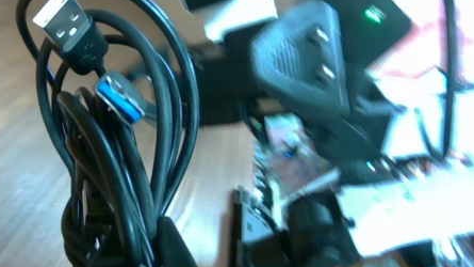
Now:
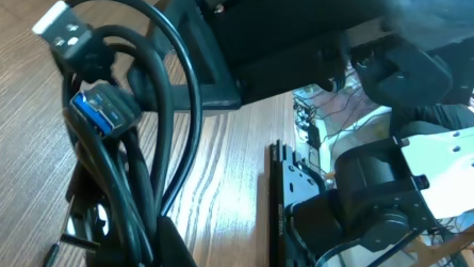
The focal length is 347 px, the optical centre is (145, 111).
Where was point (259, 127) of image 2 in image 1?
[224, 174]
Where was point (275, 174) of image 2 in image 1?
[236, 214]
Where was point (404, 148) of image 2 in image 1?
[339, 197]
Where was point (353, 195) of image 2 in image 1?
[299, 233]
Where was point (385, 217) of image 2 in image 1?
[323, 251]
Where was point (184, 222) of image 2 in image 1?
hidden
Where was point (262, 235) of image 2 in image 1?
[222, 265]
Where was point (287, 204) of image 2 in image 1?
[244, 240]
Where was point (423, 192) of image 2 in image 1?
[351, 231]
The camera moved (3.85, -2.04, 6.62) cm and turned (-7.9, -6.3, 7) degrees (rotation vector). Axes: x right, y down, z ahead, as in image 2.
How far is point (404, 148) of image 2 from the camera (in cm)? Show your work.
Same point in image 1: (339, 197)
Lens distortion: small
Without the rotation = (339, 197) rotated by (7.9, 6.3, -7) degrees = (395, 124)
Disparity in y = 124 − 148 = -24 px
Pixels from centre = 124 − 111 = 13 px
Depth = (focal length × move down − pixels from centre × move ahead) / disparity = (347 × (-2.04) − 13 × 6.62) / (-24) = (-707.88 − 86.06) / (-24) = -793.94 / (-24) = 33.1 cm
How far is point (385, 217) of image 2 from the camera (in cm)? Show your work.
Same point in image 1: (323, 251)
Lens distortion: small
Without the rotation = (323, 251) rotated by (7.9, 6.3, -7) degrees = (379, 180)
Disparity in y = 180 − 217 = -37 px
Pixels from centre = 180 − 111 = 69 px
Depth = (focal length × move down − pixels from centre × move ahead) / disparity = (347 × (-2.04) − 69 × 6.62) / (-37) = (-707.88 − 456.78) / (-37) = -1164.66 / (-37) = 31.5 cm
